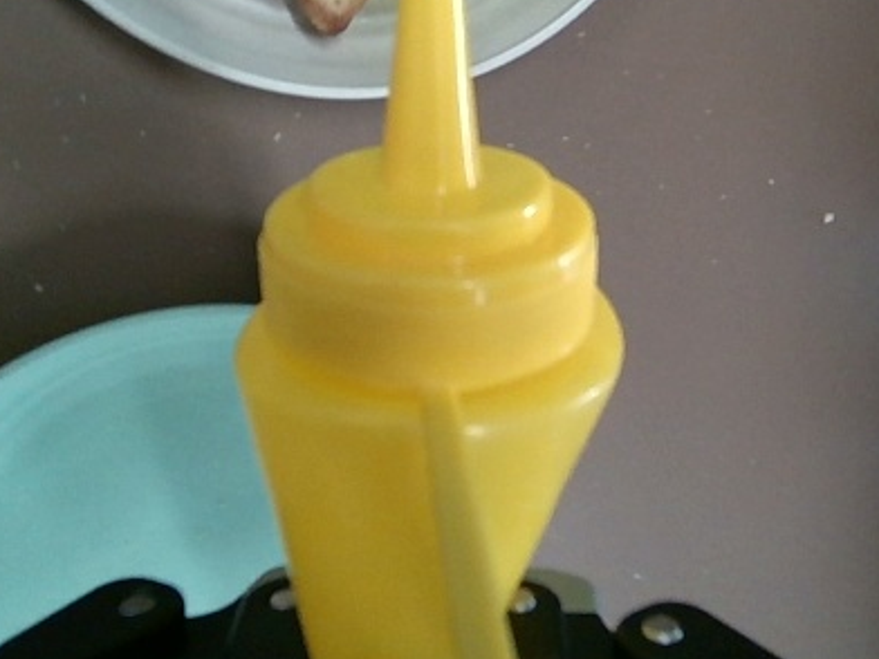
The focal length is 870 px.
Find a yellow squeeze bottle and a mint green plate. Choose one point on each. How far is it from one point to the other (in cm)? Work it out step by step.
Yellow squeeze bottle: at (429, 350), depth ≈ 9.3 cm
Mint green plate: at (95, 462), depth ≈ 26.4 cm
Difference across the image ≈ 13.3 cm
Depth difference = 26.4 − 9.3 = 17.1 cm
Straight-line distance = √(difference across the image² + depth difference²) = √(13.3² + 17.1²) = 21.7 cm
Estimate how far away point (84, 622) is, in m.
0.10
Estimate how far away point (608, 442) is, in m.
0.35
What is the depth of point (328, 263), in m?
0.10
